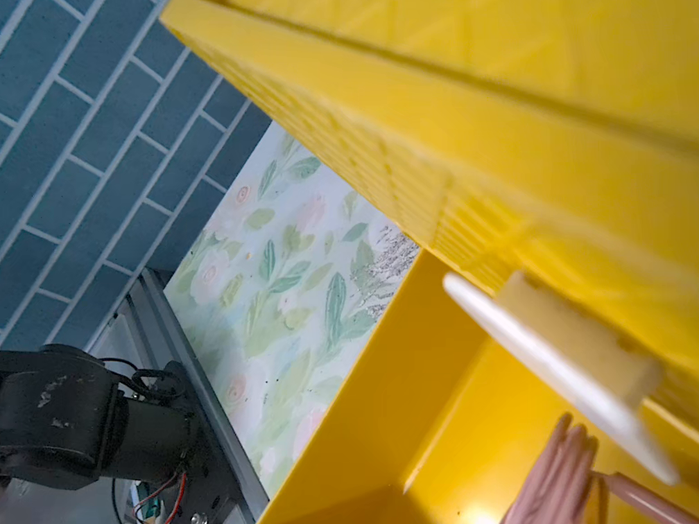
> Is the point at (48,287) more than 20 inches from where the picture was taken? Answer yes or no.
yes
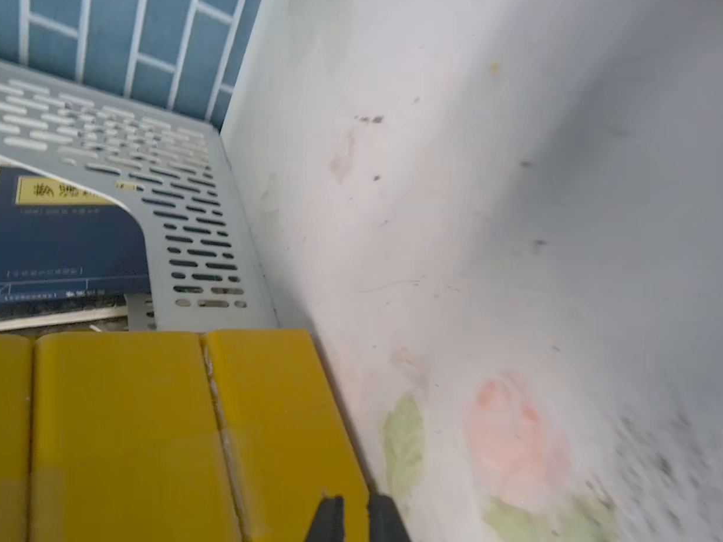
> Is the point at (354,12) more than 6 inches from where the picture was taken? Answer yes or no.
yes
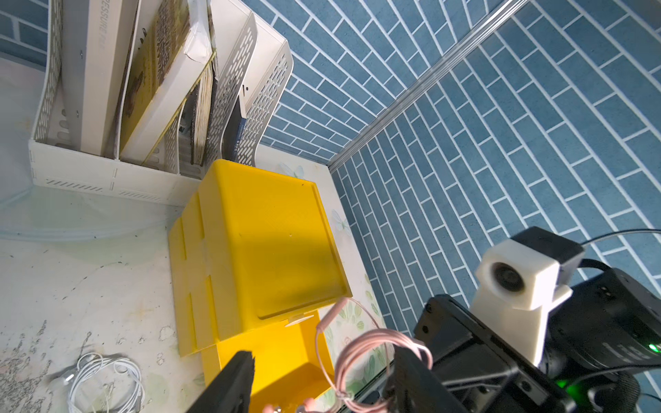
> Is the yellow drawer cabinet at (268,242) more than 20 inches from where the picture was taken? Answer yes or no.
no
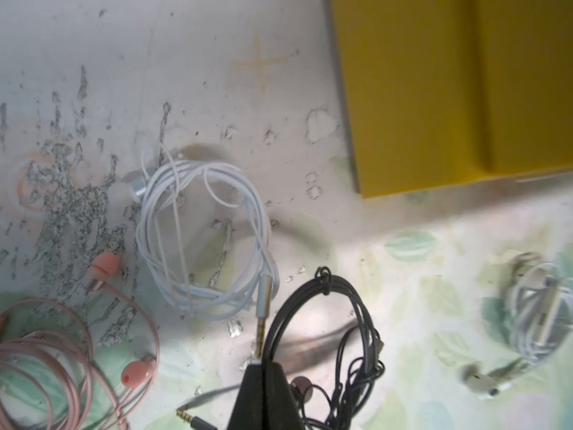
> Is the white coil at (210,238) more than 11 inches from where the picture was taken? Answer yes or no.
no
